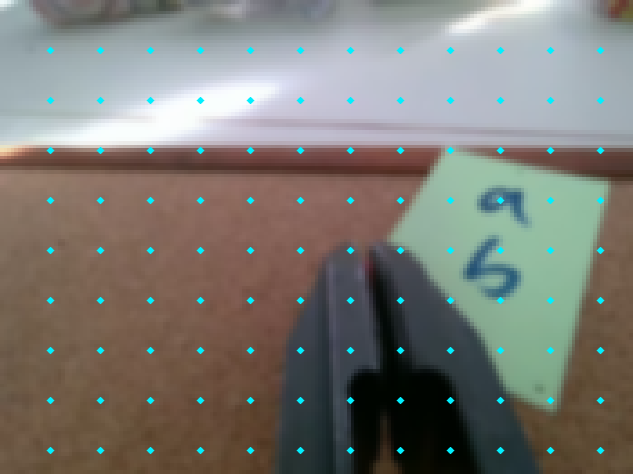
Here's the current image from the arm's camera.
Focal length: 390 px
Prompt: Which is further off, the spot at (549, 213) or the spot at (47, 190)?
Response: The spot at (47, 190), it's more distant.

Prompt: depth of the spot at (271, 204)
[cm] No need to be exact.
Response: Depth: 18 cm.

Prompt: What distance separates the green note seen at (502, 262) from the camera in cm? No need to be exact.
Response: About 13 cm from the camera.

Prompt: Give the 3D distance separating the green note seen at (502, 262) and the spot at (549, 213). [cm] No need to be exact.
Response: approx 3 cm

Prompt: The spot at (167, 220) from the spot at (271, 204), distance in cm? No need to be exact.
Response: ~5 cm

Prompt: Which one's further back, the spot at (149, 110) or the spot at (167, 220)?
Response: It's the spot at (149, 110).

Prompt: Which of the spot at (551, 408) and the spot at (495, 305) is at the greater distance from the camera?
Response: It's the spot at (495, 305).

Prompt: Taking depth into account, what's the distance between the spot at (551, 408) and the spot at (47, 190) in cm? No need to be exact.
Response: About 24 cm, straight-line.

